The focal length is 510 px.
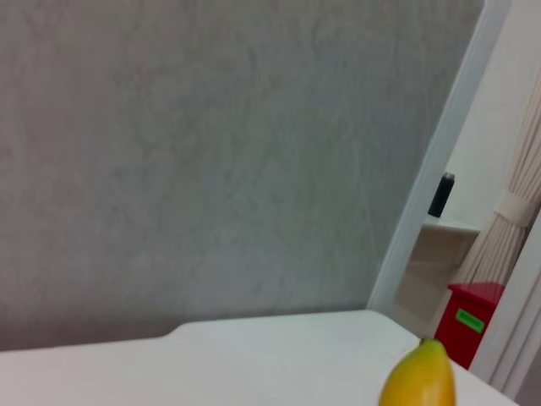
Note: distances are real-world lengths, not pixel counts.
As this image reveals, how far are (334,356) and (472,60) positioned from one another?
474 mm

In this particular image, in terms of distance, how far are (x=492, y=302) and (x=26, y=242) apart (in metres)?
1.62

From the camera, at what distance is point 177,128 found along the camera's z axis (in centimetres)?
47.5

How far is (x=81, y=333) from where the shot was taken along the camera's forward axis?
484 millimetres

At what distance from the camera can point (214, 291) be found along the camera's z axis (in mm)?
574

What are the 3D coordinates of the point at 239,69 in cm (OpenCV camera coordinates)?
(-2.4, -12.9, 49.1)

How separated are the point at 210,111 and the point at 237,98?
0.103ft

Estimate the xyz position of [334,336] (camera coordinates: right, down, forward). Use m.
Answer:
(0.087, 0.164, 0.644)

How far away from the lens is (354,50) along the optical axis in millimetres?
576

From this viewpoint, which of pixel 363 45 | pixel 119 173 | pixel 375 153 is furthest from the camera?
pixel 375 153

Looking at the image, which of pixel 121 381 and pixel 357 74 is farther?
pixel 357 74

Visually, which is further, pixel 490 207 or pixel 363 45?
pixel 490 207

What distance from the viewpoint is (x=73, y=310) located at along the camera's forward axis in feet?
1.55

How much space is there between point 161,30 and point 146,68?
35 millimetres

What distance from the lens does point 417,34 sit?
2.118 ft

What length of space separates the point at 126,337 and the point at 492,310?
147.8cm

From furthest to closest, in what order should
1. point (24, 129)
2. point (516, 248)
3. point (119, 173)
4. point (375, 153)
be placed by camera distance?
point (516, 248) > point (375, 153) > point (119, 173) > point (24, 129)

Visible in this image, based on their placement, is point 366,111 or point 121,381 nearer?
point 121,381

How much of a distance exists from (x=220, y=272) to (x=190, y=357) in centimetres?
10.7

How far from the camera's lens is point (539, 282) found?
145.0 centimetres

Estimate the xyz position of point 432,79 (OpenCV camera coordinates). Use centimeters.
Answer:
(22.3, -16.7, 69.0)

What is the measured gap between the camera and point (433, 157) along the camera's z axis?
0.78 meters

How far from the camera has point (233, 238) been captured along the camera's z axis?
562 millimetres
